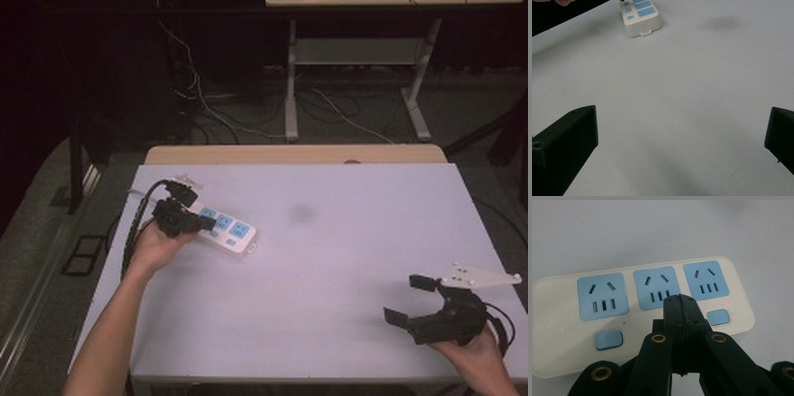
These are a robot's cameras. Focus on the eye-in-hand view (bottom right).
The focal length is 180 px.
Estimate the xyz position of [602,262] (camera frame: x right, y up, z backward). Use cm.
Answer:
(-6.0, 3.5, -17.5)

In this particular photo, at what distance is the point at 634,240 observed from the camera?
0.190 m

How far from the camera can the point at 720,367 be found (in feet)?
0.189

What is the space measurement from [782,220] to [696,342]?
24.7 cm

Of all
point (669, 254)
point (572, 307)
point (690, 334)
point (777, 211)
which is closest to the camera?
point (690, 334)

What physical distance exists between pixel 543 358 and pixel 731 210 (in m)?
0.252

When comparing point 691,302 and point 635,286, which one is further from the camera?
point 635,286

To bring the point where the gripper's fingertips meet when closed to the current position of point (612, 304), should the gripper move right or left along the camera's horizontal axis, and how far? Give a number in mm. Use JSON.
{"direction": "left", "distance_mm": 46}

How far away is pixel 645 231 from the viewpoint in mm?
196

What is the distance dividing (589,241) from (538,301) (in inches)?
3.31

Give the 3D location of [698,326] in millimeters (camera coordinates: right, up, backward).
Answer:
(15, -13, -77)

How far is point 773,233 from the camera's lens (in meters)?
0.226

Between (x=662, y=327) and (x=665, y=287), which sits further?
(x=665, y=287)

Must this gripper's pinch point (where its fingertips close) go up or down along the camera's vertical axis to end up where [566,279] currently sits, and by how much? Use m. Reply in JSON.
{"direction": "up", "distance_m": 0.022}

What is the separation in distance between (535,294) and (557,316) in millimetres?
24

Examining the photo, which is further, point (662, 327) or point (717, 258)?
point (717, 258)

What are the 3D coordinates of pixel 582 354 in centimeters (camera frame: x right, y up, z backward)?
(-5.3, -3.7, -11.6)

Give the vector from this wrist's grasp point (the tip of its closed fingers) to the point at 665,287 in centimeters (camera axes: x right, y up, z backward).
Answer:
(-0.7, 1.6, -2.7)

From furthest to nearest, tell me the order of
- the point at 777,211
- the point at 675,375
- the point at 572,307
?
the point at 777,211
the point at 675,375
the point at 572,307

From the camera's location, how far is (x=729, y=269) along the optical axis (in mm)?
159

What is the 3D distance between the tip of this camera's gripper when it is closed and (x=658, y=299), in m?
0.027

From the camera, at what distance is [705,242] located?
20.3 cm

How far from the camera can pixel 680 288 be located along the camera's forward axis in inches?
5.64

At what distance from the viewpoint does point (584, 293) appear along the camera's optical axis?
12.9 centimetres

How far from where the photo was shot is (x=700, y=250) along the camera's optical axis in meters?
0.198

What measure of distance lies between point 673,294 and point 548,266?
0.121m

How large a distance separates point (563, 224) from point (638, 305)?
0.129 m
